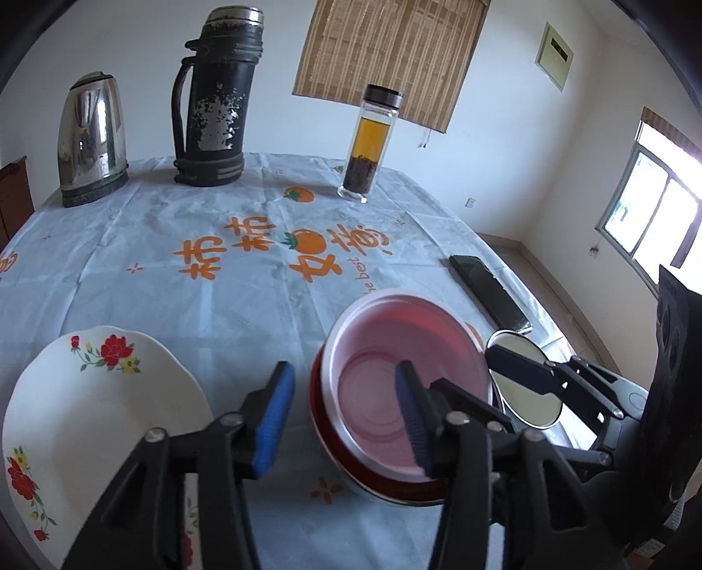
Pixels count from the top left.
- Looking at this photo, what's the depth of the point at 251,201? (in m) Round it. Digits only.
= 0.38
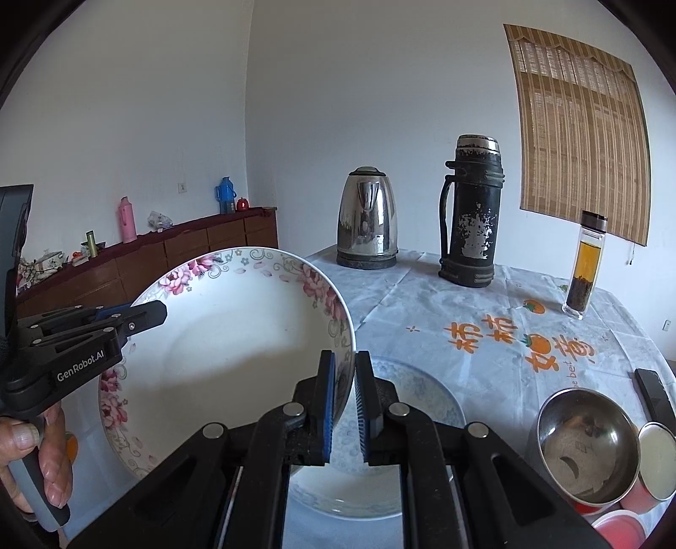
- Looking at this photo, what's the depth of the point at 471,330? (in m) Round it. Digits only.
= 0.37
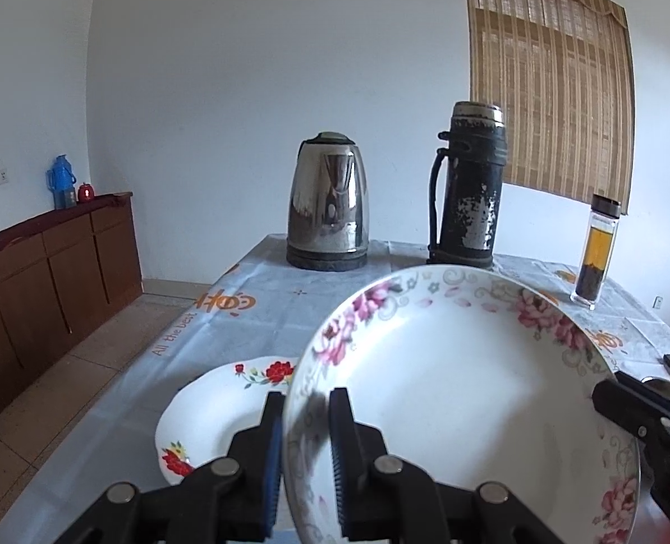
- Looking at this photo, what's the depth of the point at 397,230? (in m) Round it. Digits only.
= 1.93
